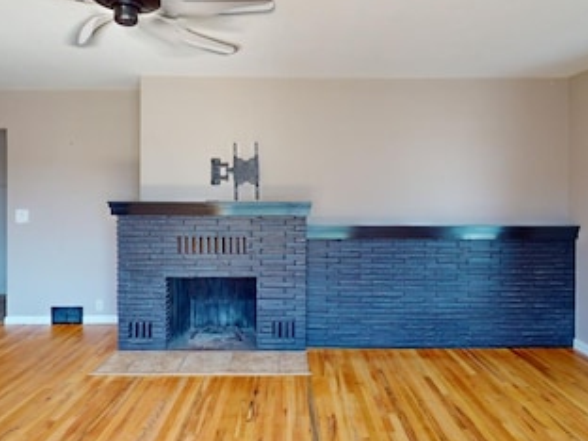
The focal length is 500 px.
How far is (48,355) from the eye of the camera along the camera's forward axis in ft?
14.0

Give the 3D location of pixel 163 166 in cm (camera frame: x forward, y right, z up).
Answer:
(477, -124, 51)

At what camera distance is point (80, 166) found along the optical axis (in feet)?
17.6

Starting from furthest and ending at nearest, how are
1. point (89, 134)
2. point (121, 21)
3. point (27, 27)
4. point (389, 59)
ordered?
point (89, 134), point (389, 59), point (27, 27), point (121, 21)

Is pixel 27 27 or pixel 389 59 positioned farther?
pixel 389 59

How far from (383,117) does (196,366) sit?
2.80 metres

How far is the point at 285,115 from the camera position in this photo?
15.7 ft

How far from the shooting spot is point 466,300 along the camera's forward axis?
15.1ft

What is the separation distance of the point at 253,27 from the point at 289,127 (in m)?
1.47

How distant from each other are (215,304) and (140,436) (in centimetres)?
222

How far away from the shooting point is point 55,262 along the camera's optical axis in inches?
211

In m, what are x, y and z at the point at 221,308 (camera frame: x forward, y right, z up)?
(5.02, -0.72, -0.88)

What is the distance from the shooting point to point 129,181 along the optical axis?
5.36 meters

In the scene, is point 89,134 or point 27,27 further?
point 89,134

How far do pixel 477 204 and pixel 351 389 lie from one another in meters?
2.27

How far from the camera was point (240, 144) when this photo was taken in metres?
4.77

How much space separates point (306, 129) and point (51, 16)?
2.33m

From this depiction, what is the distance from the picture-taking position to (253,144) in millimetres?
4770

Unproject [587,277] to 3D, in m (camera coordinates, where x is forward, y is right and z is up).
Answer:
(4.41, 2.58, -0.51)

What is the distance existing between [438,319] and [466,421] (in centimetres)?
163

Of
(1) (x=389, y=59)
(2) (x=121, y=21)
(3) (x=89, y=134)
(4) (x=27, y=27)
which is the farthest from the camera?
(3) (x=89, y=134)

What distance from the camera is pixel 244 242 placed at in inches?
176
